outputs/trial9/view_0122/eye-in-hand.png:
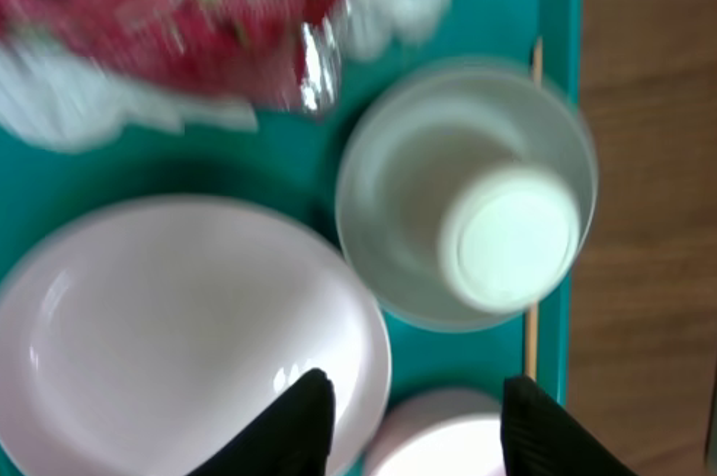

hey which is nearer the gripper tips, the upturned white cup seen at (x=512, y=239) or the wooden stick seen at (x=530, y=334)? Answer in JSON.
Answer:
{"answer": "upturned white cup"}
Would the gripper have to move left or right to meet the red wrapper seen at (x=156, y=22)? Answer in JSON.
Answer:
{"answer": "left"}
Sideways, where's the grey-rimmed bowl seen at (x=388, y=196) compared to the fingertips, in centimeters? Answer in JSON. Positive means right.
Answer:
{"right_cm": -1.2}
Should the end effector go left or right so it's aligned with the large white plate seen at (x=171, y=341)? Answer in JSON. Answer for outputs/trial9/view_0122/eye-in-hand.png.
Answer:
{"answer": "left"}
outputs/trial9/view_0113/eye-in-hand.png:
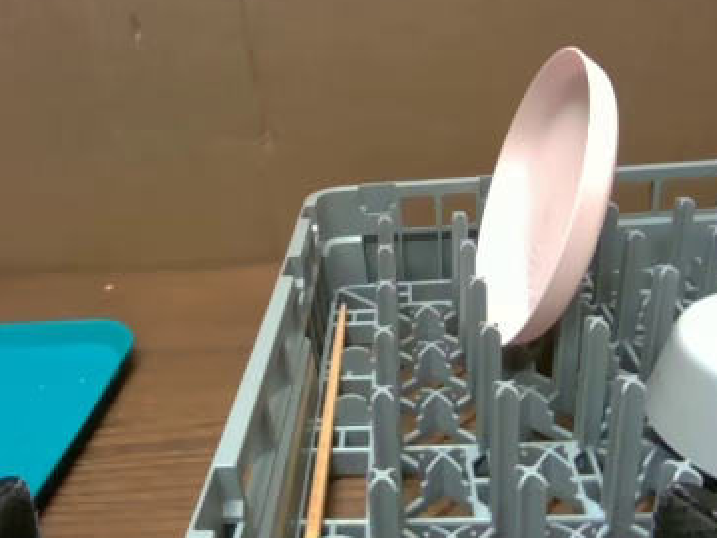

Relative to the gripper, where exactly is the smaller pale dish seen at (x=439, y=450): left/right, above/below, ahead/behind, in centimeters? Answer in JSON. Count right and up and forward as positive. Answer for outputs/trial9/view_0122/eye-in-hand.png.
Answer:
{"right_cm": 1.2, "up_cm": -14.6, "forward_cm": 10.3}
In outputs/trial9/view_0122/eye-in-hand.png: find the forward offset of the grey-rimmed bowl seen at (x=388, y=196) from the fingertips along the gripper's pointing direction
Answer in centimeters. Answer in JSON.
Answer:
{"answer_cm": 11.5}
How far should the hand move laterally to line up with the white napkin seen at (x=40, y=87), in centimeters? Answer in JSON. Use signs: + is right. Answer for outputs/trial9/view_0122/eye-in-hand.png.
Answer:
{"right_cm": -15.3}
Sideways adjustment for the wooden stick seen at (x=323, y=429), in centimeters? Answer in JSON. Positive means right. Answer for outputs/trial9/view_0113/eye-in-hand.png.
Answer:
{"right_cm": -1.3}
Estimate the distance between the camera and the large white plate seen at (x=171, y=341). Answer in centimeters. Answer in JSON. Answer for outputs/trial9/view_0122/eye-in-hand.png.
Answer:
{"answer_cm": 23.8}
